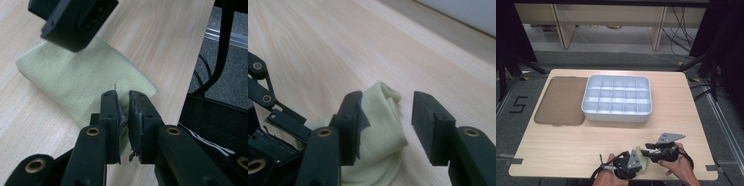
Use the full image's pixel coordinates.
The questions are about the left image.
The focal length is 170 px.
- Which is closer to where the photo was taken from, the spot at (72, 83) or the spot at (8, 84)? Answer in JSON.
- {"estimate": "spot at (72, 83)"}
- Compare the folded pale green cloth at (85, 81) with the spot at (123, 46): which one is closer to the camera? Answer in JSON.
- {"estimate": "folded pale green cloth at (85, 81)"}
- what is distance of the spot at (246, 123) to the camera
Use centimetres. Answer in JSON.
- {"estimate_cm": 30.3}
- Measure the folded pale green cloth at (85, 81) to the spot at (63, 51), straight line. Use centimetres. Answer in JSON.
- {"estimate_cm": 2.6}
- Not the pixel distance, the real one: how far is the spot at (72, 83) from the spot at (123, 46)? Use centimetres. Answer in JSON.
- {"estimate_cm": 7.1}
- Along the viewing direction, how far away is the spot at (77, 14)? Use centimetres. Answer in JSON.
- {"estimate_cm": 9.5}
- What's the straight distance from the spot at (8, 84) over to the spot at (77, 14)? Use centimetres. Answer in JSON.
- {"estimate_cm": 8.7}
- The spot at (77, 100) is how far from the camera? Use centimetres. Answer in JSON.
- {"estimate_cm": 10.3}
